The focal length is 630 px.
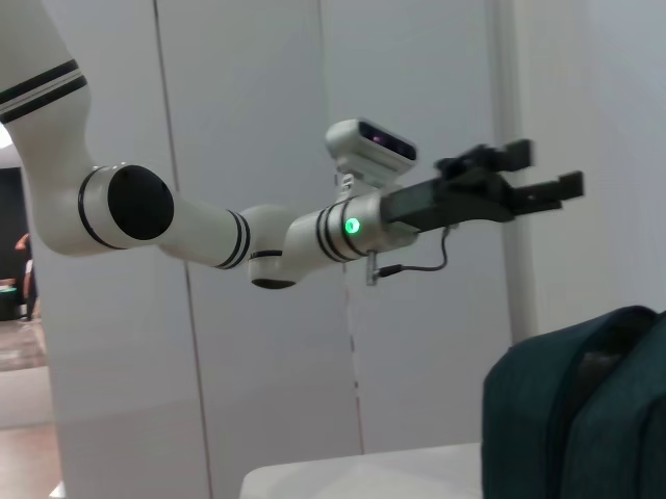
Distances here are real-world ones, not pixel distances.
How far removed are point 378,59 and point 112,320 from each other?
91.3 cm

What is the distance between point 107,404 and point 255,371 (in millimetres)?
376

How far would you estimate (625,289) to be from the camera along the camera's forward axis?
94.6 centimetres

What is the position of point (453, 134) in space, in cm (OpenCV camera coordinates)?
(26.6, -27.5, 148.6)

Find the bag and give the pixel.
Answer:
[578,411]

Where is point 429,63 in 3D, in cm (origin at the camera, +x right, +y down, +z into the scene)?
(20.6, -43.4, 146.3)

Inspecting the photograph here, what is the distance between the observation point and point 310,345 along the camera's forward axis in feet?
5.338

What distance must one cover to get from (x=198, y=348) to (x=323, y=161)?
57.2 centimetres

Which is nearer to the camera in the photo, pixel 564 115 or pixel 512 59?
pixel 564 115

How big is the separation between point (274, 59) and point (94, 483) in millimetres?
1152

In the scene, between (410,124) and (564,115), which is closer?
(564,115)

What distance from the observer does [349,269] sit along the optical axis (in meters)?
1.592

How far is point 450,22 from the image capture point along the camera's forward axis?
1.441 metres

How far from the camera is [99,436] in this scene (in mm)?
1604

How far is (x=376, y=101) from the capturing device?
149.7 centimetres

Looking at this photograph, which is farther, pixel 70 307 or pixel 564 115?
pixel 70 307

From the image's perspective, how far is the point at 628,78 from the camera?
87.0 centimetres

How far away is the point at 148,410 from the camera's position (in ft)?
5.284
